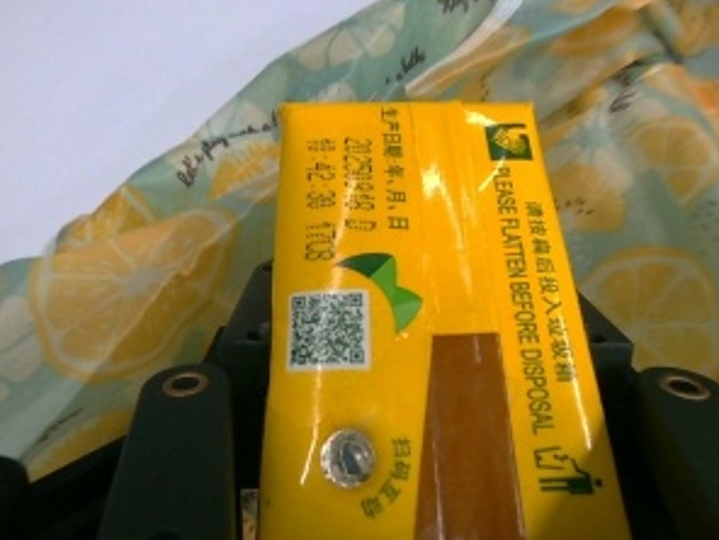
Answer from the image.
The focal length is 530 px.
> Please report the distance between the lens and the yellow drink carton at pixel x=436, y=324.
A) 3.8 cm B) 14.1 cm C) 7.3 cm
C
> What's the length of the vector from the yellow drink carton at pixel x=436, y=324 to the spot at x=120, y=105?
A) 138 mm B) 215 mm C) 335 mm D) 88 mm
B
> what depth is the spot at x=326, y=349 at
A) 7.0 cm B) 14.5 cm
A
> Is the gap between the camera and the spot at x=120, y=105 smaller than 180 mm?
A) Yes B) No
B
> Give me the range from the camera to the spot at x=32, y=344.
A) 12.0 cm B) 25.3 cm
A
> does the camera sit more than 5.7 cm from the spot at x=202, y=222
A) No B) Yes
B
